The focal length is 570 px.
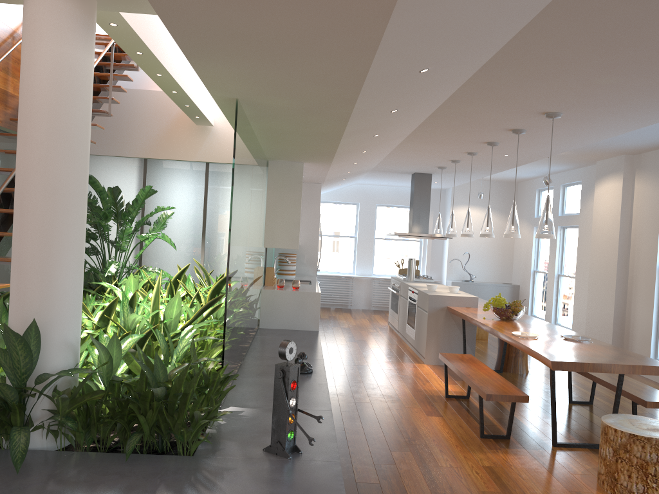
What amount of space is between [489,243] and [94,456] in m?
9.55

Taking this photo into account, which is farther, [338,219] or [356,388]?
[338,219]

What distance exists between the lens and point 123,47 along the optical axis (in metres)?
4.05

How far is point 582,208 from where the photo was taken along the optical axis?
8.54 m

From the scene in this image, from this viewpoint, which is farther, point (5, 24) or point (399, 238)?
point (399, 238)

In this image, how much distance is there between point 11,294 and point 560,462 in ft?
11.6

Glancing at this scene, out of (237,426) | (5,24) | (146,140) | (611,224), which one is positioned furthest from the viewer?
(611,224)

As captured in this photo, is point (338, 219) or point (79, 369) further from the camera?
point (338, 219)

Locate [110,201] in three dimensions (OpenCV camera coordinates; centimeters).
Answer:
(-224, -46, 583)

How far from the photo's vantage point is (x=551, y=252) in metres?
9.49

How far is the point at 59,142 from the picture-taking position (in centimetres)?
271

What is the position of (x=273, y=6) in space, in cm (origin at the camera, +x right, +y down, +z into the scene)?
(-20, -86, 204)

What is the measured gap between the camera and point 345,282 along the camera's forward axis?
1159cm

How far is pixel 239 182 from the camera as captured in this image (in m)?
3.79

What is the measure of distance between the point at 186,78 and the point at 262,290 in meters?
2.43

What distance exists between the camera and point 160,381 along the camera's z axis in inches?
113

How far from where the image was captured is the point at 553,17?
263 cm

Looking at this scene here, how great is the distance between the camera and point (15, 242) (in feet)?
8.97

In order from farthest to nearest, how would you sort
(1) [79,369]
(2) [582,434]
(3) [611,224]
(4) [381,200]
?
(4) [381,200] > (3) [611,224] > (2) [582,434] > (1) [79,369]

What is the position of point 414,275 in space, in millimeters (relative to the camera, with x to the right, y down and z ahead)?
(1293, 434, 8651)

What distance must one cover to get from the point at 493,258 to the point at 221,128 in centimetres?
642

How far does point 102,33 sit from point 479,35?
704 centimetres

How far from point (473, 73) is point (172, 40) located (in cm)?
252
